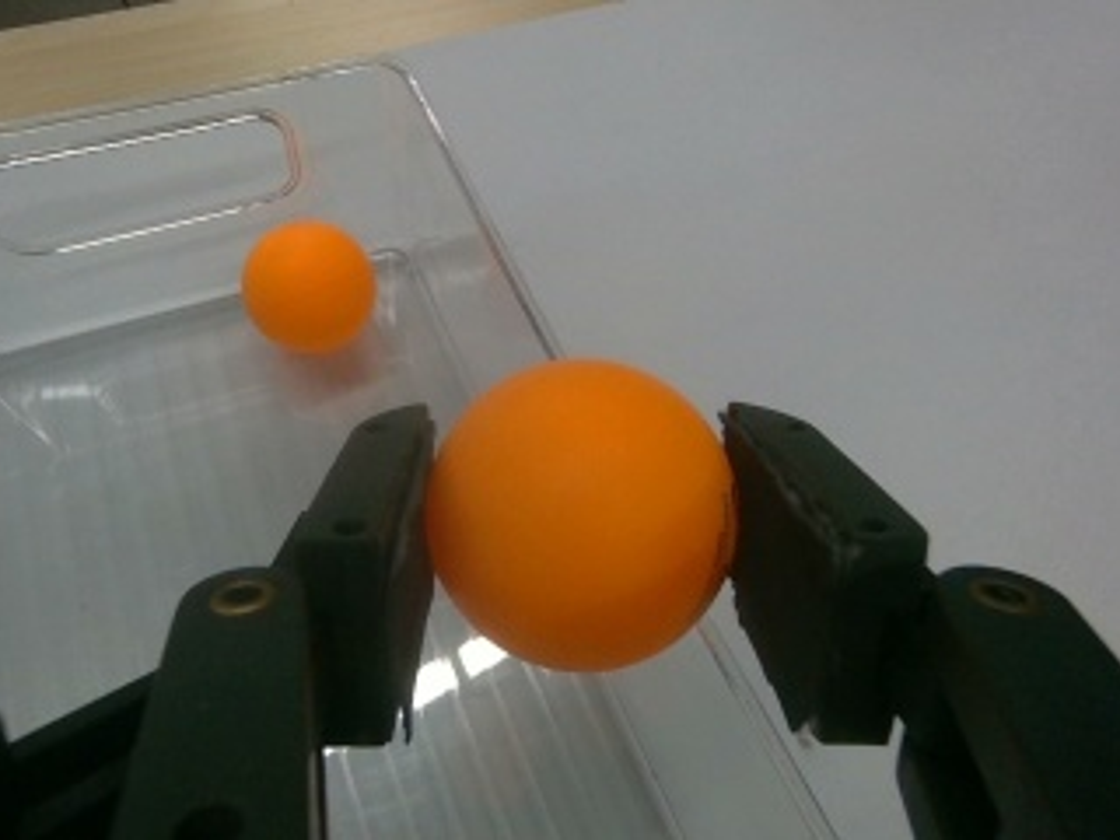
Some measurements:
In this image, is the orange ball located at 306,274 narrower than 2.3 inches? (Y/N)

Y

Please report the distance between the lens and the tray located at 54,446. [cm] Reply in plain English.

The camera sees the tray located at 54,446 at a depth of 23 centimetres.

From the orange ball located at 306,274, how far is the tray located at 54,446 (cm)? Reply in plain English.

The vector from the orange ball located at 306,274 to the tray located at 54,446 has a length of 9 centimetres.

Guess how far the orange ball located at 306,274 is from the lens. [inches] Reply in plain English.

From where the picture was taken, the orange ball located at 306,274 is about 9 inches away.

